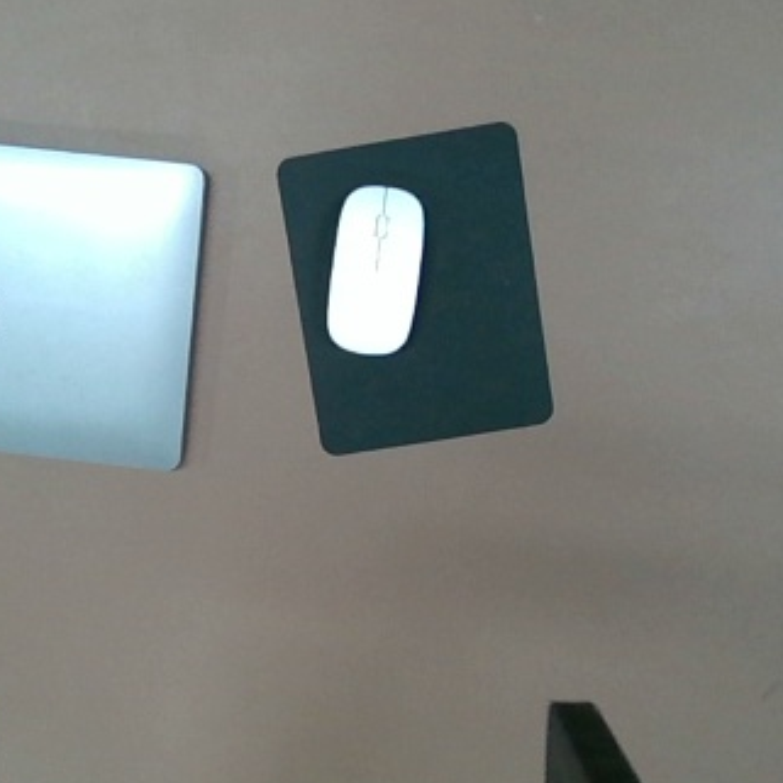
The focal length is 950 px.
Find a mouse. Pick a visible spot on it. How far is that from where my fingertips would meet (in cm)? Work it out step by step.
Where the fingertips would meet: pixel (268, 751), depth ≈ 16.4 cm
Mouse: pixel (374, 269), depth ≈ 63.3 cm
Forward = object depth − fingertip depth = 63.3 − 16.4 = 46.9 cm
Right of the fingertips ≈ 4.2 cm
Down from the fingertips ≈ -14.5 cm
Straight-line distance = √(forward² + right² + down²) = √(46.9² + 4.2² + (-14.5)²) = 49.3 cm
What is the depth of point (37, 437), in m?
0.67
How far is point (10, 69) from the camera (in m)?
0.64
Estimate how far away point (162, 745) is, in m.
0.71
